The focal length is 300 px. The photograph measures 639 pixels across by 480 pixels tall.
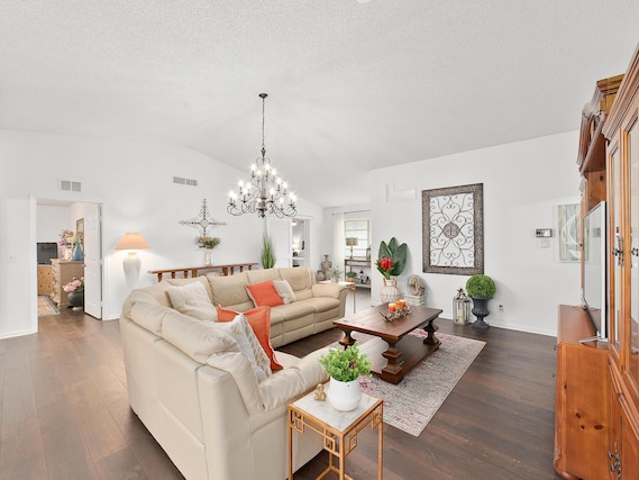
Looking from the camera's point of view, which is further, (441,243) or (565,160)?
(441,243)

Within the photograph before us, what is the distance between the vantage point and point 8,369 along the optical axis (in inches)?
129

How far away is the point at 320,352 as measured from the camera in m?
1.98

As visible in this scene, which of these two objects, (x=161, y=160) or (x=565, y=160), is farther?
(x=161, y=160)

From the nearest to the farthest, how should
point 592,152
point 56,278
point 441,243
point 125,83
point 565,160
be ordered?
point 592,152 < point 125,83 < point 565,160 < point 441,243 < point 56,278

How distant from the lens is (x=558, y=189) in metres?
4.05

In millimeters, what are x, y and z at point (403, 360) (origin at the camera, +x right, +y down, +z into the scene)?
(900, 1278, 3218)

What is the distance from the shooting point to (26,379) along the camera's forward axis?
9.94ft

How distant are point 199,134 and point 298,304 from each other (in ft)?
11.0

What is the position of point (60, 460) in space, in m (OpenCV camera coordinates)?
(-1.61, 1.37, 1.92)

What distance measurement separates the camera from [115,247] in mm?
5236

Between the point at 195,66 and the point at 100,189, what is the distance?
3308 millimetres

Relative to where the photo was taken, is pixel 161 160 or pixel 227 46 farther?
pixel 161 160

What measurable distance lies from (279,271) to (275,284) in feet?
1.42

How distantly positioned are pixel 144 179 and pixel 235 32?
13.0ft

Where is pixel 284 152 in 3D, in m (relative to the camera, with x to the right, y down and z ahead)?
(-0.62, -1.57, 5.46)

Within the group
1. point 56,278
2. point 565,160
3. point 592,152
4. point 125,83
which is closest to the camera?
point 592,152

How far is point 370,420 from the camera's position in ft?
4.99

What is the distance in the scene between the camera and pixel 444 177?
503cm

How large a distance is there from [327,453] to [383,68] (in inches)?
125

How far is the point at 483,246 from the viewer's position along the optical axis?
4661 millimetres

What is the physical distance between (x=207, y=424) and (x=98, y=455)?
1.10 meters

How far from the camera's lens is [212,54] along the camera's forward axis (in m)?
2.80
